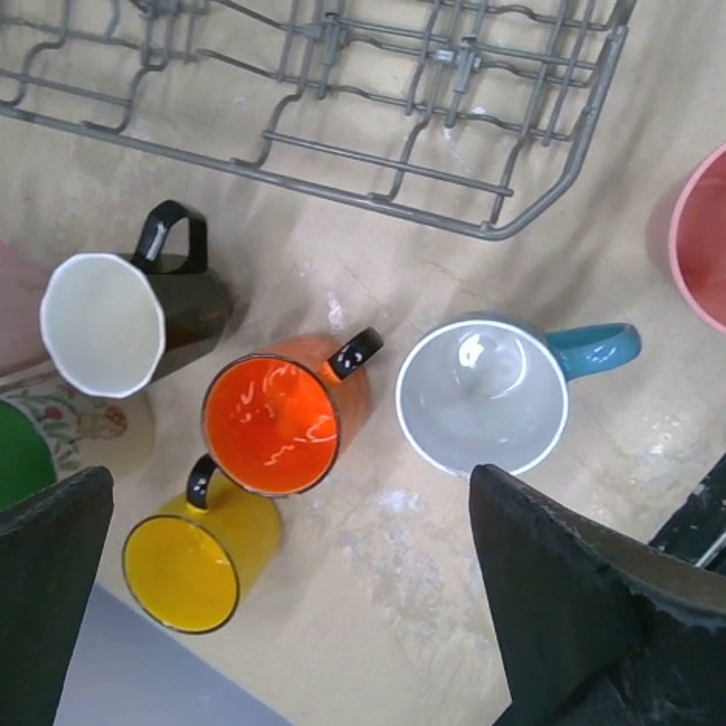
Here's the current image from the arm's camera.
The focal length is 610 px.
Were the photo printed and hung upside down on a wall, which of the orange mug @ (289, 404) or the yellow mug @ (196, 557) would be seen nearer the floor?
the orange mug

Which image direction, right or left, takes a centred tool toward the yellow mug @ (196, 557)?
left

